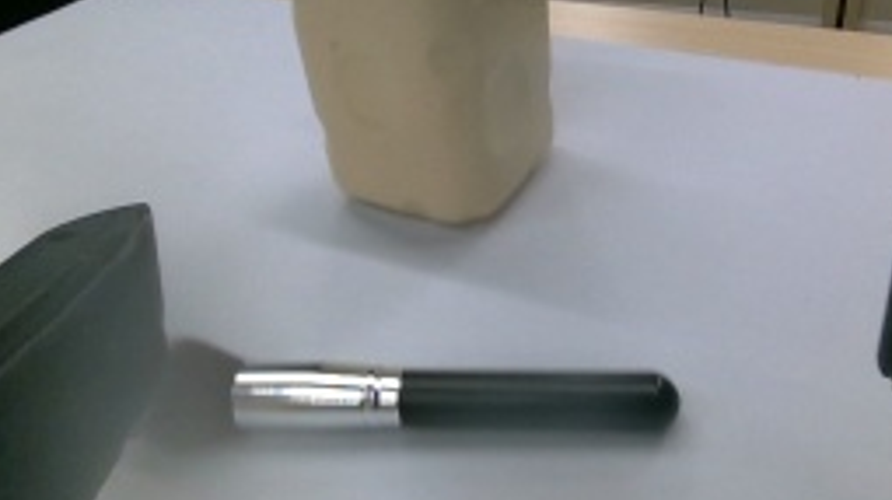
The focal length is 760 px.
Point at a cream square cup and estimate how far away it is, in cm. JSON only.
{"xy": [425, 50], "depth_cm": 25.8}
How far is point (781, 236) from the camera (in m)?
0.277
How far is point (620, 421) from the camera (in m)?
0.214
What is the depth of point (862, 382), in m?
0.220
